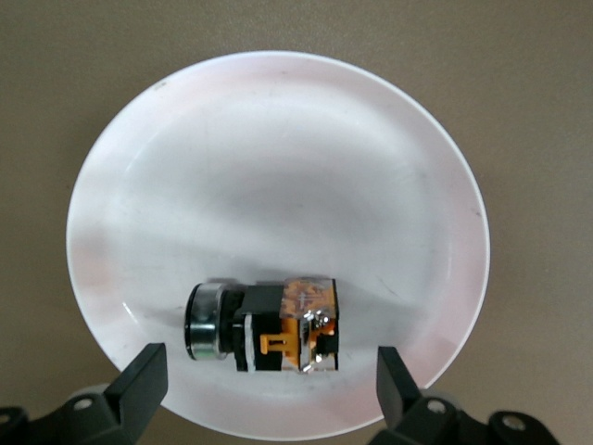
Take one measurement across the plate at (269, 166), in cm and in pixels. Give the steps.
Physical size ≈ 18.1 cm
Edge pixels: (67, 246), (488, 246)
Size in pixels = 488 - 67 = 421 px
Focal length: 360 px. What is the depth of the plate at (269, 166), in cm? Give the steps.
Depth = focal length · physical size / size in pixels = 360 · 18.1 / 421 = 15.5 cm
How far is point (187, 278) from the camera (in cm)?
17.8
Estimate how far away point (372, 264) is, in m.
0.174
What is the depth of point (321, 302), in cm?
15.4
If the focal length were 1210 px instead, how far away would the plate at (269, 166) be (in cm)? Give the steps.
Depth = focal length · physical size / size in pixels = 1210 · 18.1 / 421 = 52.0 cm
